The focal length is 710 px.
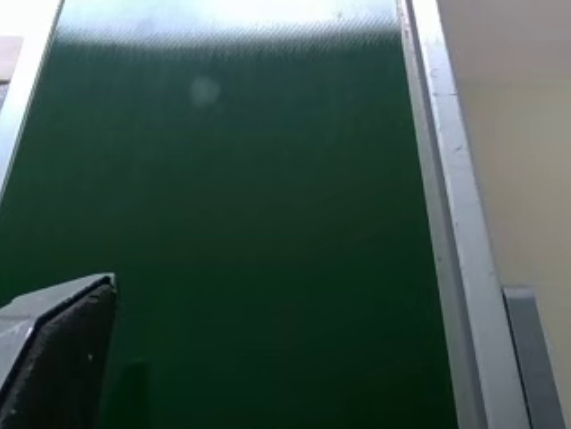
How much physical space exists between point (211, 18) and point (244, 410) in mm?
101

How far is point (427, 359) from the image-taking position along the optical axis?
11.7 centimetres

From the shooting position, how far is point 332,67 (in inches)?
6.37

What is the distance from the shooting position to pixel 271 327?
12.1 centimetres

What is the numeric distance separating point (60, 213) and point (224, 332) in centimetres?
4.4

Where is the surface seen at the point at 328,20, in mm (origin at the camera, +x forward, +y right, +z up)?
(172, 10, 46)

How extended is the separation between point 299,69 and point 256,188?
0.118ft

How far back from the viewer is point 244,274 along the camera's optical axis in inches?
5.02

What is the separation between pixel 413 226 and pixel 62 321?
0.241ft

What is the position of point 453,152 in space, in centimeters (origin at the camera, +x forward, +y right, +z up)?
(14.4, 3.4, 1.2)

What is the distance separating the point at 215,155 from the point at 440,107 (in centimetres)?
4.9

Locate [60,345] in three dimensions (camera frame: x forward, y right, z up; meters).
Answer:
(0.078, -0.025, -0.014)

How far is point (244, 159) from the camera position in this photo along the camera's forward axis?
0.145 meters

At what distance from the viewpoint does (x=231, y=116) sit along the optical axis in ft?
0.503

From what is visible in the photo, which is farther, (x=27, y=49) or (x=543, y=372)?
(x=27, y=49)

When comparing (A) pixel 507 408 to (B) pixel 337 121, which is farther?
(B) pixel 337 121

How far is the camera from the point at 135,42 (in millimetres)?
173

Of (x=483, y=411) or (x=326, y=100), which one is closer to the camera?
(x=483, y=411)

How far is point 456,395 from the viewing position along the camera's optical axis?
113 mm

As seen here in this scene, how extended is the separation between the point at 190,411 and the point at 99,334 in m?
0.026

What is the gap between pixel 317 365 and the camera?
0.380 ft
